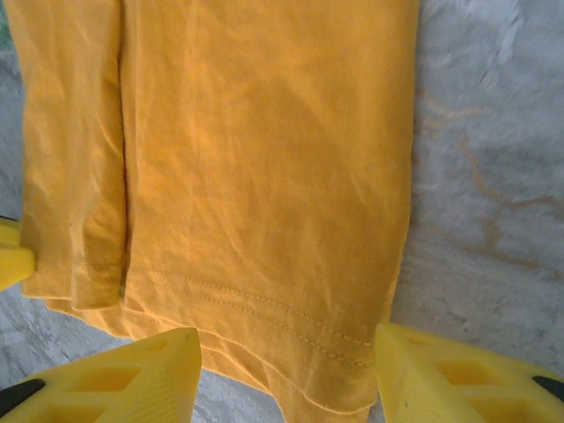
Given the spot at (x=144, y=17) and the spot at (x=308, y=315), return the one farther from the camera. spot at (x=144, y=17)
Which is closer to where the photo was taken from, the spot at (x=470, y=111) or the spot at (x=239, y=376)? spot at (x=470, y=111)
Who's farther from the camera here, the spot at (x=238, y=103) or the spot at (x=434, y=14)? spot at (x=238, y=103)
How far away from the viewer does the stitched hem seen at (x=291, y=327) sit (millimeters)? 116
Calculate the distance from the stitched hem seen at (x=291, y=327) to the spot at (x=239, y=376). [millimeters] 42
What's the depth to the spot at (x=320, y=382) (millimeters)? 107
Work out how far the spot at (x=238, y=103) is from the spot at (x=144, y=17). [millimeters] 57
